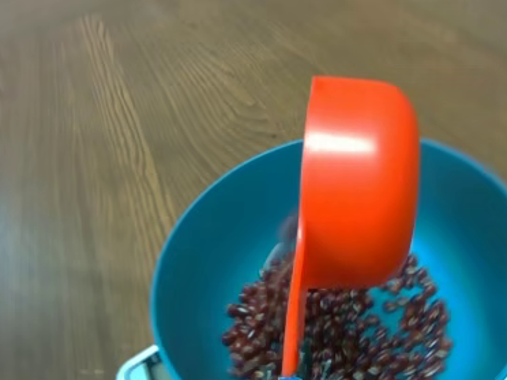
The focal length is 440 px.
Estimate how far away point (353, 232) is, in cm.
11.4
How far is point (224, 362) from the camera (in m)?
0.23
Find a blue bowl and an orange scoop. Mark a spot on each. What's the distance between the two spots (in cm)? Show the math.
Blue bowl: at (477, 241), depth ≈ 22.1 cm
Orange scoop: at (359, 169), depth ≈ 11.2 cm
Difference across the image ≈ 7.5 cm
Depth difference = 22.1 - 11.2 = 10.9 cm
Straight-line distance = √(difference across the image² + depth difference²) = √(7.5² + 10.9²) = 13.2 cm
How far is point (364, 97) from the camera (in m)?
0.12
